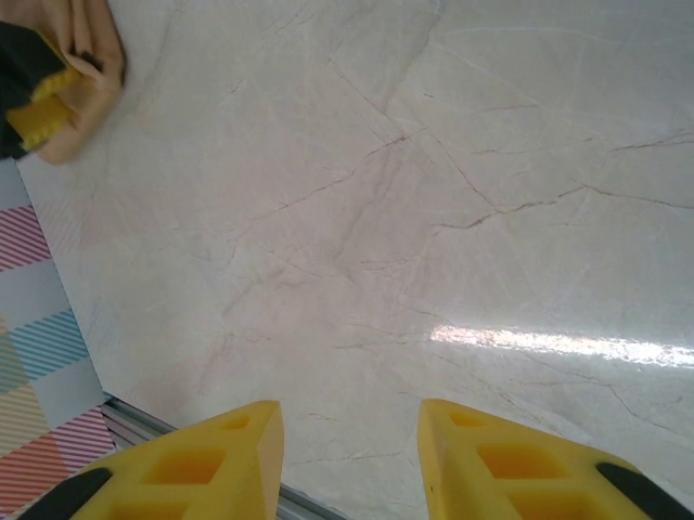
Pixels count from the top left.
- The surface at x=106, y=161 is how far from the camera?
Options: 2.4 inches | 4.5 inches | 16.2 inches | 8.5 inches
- 16.2 inches
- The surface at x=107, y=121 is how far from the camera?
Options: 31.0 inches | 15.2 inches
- 15.2 inches
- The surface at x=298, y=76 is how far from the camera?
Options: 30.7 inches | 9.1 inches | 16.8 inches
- 9.1 inches
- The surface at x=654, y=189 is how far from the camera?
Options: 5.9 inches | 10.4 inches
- 5.9 inches
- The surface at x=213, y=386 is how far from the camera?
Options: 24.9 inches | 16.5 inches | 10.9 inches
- 16.5 inches
